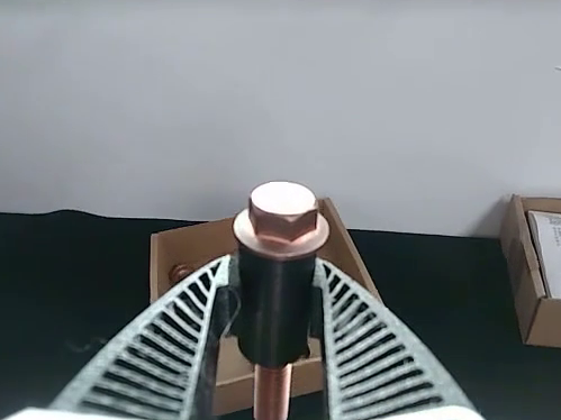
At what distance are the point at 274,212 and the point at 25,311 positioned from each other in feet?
1.335

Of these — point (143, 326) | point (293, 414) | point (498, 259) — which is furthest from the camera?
point (498, 259)

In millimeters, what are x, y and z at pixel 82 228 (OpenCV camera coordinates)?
(-203, 19, 527)

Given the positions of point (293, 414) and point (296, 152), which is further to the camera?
point (296, 152)

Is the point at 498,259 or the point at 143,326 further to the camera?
the point at 498,259

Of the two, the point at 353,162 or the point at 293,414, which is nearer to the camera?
the point at 293,414

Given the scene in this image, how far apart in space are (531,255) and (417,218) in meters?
0.105

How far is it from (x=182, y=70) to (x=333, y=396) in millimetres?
371

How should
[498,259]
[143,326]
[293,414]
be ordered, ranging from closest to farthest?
[143,326]
[293,414]
[498,259]

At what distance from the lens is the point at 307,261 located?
11.9 centimetres

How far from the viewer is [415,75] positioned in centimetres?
38.8

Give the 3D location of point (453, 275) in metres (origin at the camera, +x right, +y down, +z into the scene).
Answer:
(0.146, 0.055, 0.433)

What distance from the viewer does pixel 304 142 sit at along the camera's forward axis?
1.440ft

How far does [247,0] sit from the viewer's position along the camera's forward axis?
37.3cm

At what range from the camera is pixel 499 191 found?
43.3cm

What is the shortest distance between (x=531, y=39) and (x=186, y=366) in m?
0.359

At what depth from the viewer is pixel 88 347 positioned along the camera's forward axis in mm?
411

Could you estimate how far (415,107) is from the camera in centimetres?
40.3

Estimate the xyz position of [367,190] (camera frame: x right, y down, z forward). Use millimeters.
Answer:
(78, -18, 458)

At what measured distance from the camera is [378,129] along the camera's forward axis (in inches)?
16.54

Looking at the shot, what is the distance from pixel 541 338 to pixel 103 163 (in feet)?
1.316

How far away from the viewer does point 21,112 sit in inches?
18.63

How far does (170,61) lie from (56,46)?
99mm
